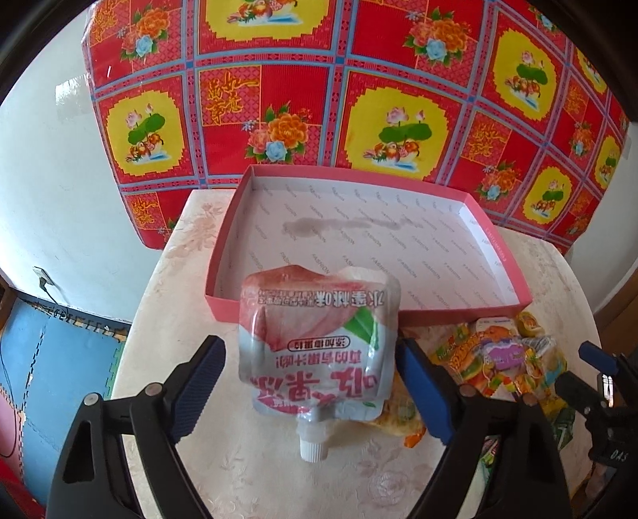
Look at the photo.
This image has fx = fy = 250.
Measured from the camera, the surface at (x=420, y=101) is 19 cm away.
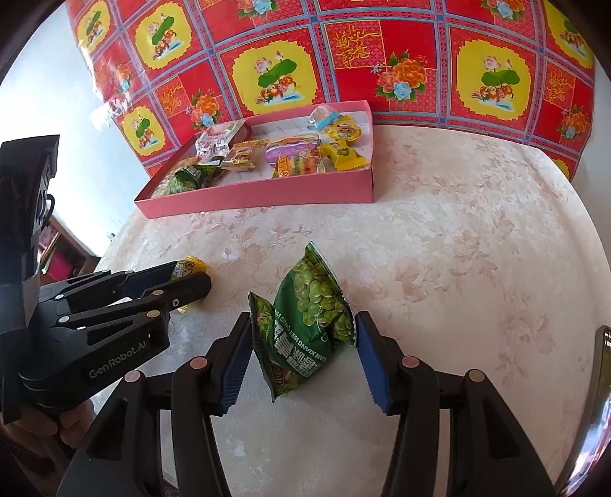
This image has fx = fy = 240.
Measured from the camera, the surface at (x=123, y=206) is 57 cm away.
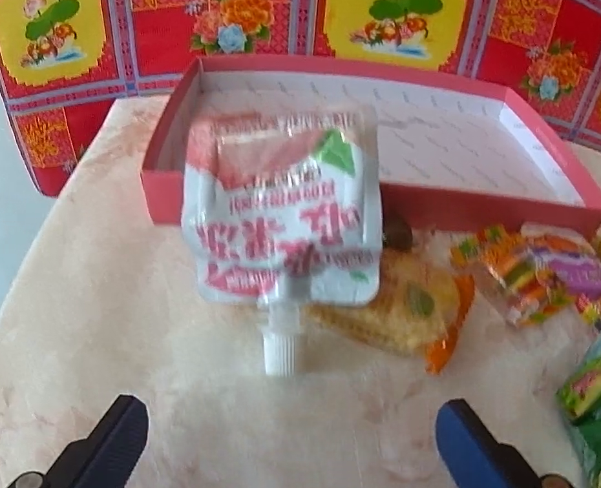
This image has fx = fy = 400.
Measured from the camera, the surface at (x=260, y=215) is 13 cm away.
